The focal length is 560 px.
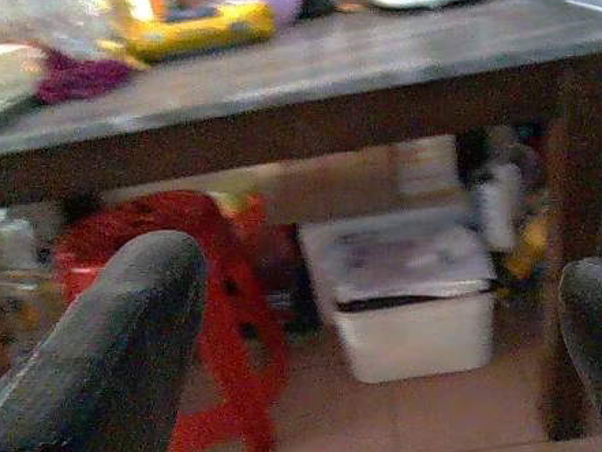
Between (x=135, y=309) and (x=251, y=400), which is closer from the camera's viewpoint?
(x=135, y=309)

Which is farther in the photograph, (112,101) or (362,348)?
(362,348)

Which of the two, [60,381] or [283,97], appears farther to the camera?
[283,97]

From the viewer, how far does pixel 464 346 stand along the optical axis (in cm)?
107.8

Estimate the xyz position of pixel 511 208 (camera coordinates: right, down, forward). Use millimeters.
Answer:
(423, -36, 1080)

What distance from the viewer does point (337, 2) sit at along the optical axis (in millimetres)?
1115

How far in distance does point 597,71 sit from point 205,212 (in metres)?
0.650

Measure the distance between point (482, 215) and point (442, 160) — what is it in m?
0.154

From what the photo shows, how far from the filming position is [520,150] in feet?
3.744

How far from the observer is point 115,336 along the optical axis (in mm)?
71

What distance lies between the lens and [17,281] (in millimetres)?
1153

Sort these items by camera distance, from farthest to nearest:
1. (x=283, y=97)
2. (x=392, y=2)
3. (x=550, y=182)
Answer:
(x=392, y=2) → (x=550, y=182) → (x=283, y=97)

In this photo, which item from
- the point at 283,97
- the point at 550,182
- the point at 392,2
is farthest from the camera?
the point at 392,2

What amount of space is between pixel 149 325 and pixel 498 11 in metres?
0.868

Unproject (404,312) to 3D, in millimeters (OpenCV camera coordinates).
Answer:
(196, 162, 1024)

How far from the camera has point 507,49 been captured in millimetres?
609

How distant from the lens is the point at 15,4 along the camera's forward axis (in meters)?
1.175

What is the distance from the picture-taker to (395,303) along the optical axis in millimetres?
1017

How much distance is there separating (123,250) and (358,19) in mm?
952

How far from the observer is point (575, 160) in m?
0.663

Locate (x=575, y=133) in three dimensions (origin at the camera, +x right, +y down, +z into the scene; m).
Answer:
(0.333, -0.113, 0.645)

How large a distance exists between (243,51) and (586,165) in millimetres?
543

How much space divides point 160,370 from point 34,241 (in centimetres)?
130.7
